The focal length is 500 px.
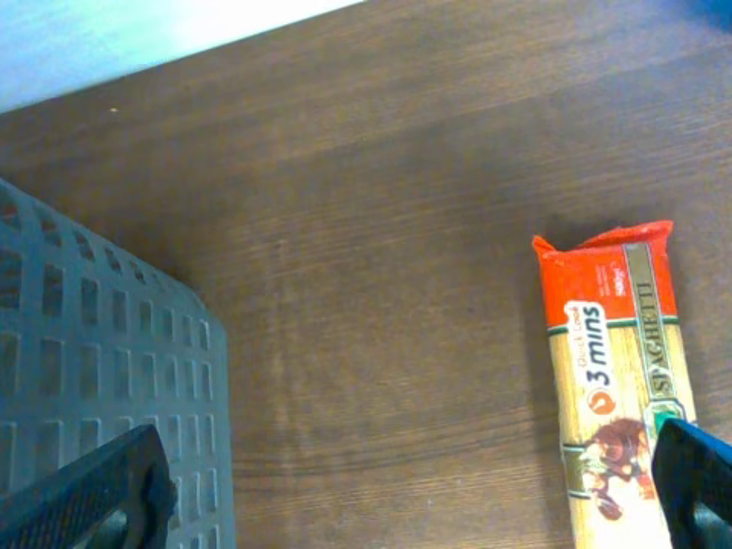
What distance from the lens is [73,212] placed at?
509 millimetres

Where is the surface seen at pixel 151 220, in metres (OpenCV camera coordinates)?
(-0.198, -0.050, 0.480)

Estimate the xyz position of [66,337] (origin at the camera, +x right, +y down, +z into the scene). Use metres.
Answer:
(-0.137, 0.029, 0.239)

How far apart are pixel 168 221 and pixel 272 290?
5.11 inches

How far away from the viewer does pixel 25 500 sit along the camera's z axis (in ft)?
0.23

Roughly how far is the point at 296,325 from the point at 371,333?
0.06 metres

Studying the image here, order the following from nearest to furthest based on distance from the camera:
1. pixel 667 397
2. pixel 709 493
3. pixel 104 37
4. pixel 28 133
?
1. pixel 709 493
2. pixel 667 397
3. pixel 104 37
4. pixel 28 133

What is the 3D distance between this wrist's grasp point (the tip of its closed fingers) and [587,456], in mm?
253

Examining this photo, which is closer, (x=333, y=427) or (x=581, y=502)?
(x=581, y=502)

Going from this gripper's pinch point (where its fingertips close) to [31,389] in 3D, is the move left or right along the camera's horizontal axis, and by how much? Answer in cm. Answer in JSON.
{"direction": "left", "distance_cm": 14.5}

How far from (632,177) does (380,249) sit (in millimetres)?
204

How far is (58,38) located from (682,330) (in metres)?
0.60

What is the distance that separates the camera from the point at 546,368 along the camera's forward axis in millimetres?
346

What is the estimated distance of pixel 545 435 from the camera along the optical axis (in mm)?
336

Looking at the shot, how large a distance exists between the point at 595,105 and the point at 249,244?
0.31 meters

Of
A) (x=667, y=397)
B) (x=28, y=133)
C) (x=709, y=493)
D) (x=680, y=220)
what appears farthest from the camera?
(x=28, y=133)

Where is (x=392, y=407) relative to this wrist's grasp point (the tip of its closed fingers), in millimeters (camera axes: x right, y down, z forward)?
(12, 66, 277)

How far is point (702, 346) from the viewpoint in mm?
319

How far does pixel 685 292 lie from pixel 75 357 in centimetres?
37.3

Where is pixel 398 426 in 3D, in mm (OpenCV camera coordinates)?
(25, 113, 367)

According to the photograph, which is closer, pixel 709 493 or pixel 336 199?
pixel 709 493

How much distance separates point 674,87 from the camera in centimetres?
36.8

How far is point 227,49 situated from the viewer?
0.51m

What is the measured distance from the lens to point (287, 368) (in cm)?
40.4

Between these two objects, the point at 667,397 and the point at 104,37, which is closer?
the point at 667,397

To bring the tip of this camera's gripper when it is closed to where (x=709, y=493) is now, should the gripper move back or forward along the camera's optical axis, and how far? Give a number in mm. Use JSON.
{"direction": "back", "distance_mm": 22}

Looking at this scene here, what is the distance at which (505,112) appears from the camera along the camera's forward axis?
405 mm
